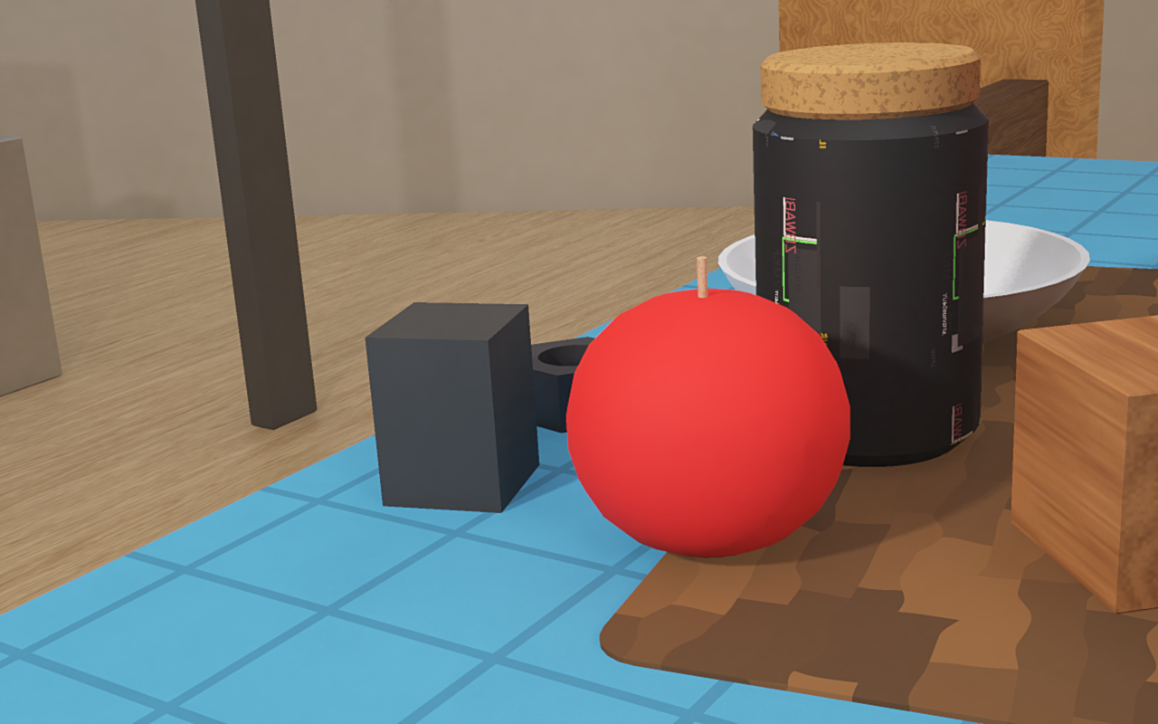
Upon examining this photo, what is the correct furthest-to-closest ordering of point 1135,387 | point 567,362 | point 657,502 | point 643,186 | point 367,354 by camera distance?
1. point 643,186
2. point 567,362
3. point 367,354
4. point 657,502
5. point 1135,387

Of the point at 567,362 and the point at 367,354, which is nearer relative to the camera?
the point at 367,354

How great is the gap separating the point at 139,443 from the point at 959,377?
2.162m

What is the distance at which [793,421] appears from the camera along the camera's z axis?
35.2 centimetres

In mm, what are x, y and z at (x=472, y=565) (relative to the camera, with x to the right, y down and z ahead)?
(-29, 55, 391)

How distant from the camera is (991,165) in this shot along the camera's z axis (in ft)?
2.949

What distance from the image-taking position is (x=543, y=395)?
48.6 centimetres

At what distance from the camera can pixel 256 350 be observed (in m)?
2.407

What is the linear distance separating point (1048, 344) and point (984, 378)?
0.487 ft

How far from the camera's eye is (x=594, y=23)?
3907 millimetres

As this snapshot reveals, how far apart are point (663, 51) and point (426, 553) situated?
3617 mm

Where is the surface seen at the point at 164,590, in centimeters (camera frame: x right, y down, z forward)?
(-11.0, 6.1, 38.7)

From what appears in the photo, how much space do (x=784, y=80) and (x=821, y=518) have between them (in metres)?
0.124

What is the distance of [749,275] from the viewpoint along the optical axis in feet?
1.916

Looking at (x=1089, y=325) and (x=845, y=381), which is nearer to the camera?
(x=1089, y=325)

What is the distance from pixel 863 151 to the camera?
1.323ft

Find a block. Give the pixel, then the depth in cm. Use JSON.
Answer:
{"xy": [453, 405], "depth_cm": 41.7}

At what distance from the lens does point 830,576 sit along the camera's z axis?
369mm
